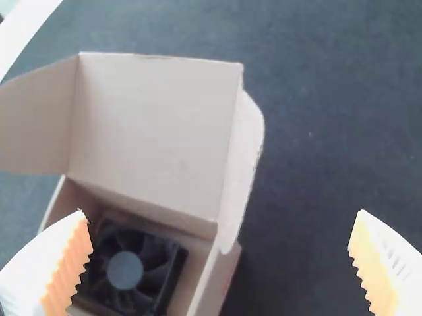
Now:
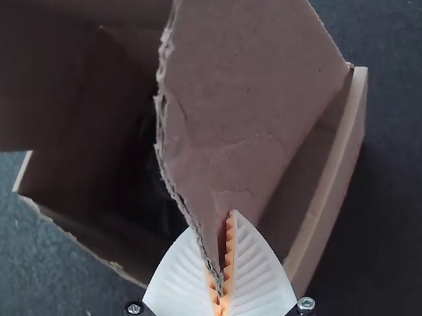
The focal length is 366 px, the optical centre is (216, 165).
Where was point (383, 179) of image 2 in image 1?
[254, 282]
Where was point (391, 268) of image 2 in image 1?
out of view
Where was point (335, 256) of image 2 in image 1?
out of view
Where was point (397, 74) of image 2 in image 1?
[273, 206]
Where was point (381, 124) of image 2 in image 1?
[256, 245]
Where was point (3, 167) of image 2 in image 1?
out of view
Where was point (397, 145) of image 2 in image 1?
[266, 259]
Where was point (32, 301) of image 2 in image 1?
out of view
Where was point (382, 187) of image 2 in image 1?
[253, 287]
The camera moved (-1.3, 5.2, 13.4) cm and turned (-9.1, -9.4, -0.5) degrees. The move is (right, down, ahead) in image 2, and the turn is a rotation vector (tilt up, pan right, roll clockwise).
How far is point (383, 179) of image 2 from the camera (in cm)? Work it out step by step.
In image 1: (254, 282)
Lens distortion: too large to triangulate
Estimated depth ≈ 21.1 cm
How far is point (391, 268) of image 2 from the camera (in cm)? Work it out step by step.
In image 1: out of view, so can't triangulate
Estimated depth ≈ 19.0 cm
